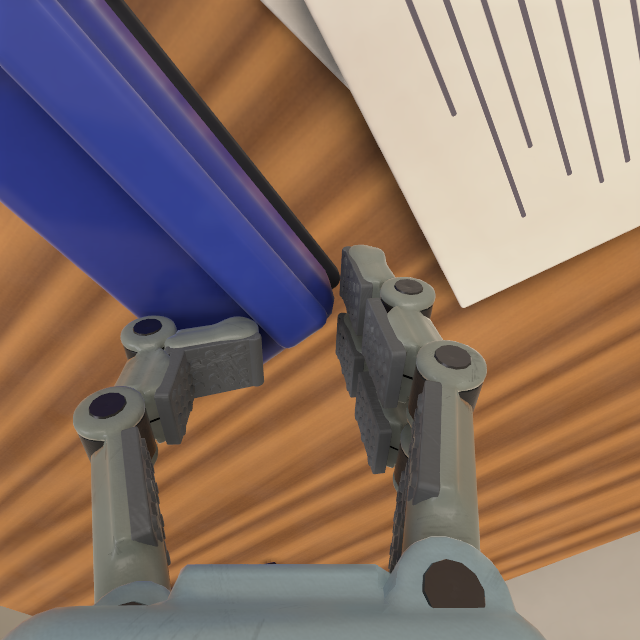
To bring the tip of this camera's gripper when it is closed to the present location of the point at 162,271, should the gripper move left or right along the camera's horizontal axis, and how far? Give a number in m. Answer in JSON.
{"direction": "left", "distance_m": 0.037}

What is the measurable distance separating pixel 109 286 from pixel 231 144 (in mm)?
57

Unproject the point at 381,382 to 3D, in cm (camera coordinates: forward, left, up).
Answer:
(10.2, -1.5, -1.5)

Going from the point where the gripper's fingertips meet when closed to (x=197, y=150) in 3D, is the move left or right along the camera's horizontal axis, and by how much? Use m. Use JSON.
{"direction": "left", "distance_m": 0.024}

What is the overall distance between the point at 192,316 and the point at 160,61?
0.238ft

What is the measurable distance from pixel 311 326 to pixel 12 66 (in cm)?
8.8

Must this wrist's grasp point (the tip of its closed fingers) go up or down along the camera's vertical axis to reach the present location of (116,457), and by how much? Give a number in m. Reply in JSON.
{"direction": "down", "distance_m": 0.029}

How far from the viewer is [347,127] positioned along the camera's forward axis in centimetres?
21.6

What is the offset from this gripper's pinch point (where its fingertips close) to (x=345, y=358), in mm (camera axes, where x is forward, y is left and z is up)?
(2, -16, -15)

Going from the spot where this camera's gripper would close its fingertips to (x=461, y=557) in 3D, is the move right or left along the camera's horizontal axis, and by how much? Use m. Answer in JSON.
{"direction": "right", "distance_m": 0.026}

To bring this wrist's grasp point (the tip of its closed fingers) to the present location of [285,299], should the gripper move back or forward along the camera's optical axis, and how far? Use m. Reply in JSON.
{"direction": "back", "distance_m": 0.027}

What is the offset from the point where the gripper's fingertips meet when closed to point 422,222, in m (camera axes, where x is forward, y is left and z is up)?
(0.078, -0.061, 0.049)

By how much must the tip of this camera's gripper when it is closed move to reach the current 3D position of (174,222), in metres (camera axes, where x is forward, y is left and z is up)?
(-0.040, 0.029, 0.022)

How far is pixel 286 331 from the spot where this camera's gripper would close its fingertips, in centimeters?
2.2

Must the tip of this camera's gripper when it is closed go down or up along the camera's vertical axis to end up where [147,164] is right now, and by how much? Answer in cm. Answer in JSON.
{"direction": "up", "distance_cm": 3.4}

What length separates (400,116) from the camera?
7.68 inches

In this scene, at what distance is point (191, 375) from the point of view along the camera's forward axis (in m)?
0.118

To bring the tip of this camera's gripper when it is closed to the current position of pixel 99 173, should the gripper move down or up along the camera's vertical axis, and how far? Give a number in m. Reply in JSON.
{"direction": "up", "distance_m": 0.034}

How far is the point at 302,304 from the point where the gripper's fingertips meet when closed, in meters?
0.025

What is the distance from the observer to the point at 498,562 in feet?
1.529
